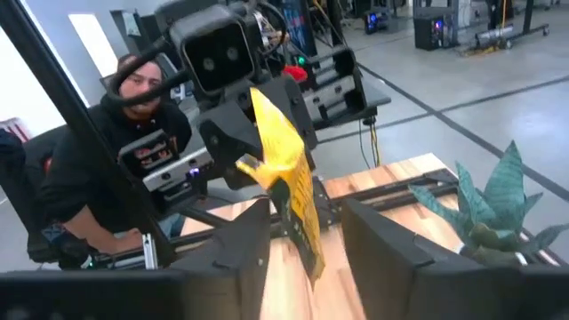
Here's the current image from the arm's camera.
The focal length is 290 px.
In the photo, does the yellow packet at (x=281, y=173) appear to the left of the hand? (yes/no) Yes.
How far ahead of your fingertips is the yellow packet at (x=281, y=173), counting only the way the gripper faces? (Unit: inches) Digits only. 0.3
